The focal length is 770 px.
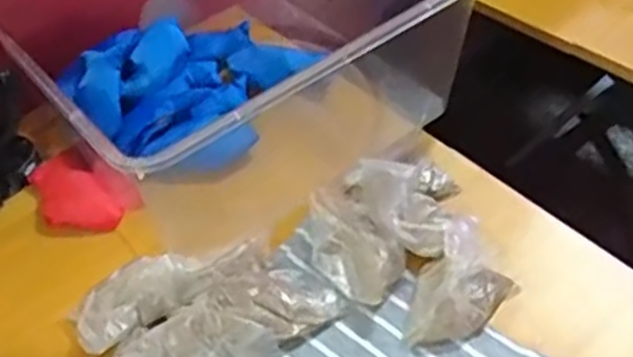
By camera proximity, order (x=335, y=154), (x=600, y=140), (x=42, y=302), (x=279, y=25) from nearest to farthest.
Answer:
(x=42, y=302) → (x=335, y=154) → (x=279, y=25) → (x=600, y=140)

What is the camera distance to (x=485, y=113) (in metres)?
1.45

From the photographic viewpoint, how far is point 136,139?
0.61 m

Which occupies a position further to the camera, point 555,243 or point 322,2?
point 322,2

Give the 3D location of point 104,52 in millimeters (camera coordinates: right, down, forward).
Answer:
(-178, -106, 642)

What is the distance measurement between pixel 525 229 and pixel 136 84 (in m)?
0.34

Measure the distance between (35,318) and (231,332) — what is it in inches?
6.09

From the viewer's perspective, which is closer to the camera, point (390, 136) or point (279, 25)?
point (390, 136)

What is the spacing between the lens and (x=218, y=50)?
69.9 cm

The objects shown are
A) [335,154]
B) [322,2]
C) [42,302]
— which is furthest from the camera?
[322,2]

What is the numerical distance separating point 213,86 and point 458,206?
231 mm

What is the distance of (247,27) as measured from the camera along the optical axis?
2.419ft

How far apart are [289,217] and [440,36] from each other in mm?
188

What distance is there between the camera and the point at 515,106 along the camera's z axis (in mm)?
1408

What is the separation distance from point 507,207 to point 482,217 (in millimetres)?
21

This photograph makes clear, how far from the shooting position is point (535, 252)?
554 mm

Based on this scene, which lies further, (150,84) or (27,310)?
(150,84)

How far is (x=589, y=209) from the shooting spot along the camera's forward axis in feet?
4.64

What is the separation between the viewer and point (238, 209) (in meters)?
0.58

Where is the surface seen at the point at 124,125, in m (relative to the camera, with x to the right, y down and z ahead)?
(-0.155, -0.042, 0.617)

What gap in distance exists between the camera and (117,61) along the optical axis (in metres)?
0.64

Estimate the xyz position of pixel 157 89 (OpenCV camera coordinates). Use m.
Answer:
(-0.138, -0.077, 0.667)
